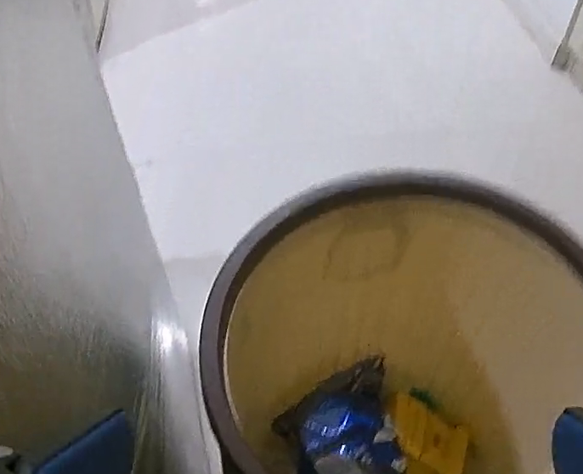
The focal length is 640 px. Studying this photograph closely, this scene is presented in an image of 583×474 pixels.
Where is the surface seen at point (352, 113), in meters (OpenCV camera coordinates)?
(0.117, -0.243, 1.225)

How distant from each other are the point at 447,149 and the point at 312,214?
84.4 cm

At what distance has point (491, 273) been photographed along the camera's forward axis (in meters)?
0.434

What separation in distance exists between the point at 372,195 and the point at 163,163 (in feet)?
2.540

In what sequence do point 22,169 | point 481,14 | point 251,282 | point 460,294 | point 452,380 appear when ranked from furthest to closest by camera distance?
1. point 481,14
2. point 452,380
3. point 460,294
4. point 251,282
5. point 22,169

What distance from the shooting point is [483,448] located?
49.0 cm

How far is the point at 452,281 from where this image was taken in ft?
1.501

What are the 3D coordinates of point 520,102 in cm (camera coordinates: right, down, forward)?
(48.8, -29.4, 128.2)

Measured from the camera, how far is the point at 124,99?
122.4 cm

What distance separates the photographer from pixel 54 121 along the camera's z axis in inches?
13.34

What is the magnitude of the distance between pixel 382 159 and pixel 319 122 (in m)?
0.149

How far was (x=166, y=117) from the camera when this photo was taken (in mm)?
1195

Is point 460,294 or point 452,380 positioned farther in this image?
point 452,380

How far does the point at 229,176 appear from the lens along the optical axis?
1.104m

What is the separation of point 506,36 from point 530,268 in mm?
1219

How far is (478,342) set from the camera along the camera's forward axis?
48.5cm

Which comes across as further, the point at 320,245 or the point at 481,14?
the point at 481,14

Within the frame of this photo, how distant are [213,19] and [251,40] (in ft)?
0.423

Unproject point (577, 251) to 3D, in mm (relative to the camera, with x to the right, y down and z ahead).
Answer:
(179, 8, 369)

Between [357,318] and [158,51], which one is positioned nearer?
[357,318]

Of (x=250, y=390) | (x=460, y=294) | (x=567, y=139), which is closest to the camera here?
(x=250, y=390)

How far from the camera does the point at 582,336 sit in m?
0.372

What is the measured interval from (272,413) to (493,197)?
0.771ft
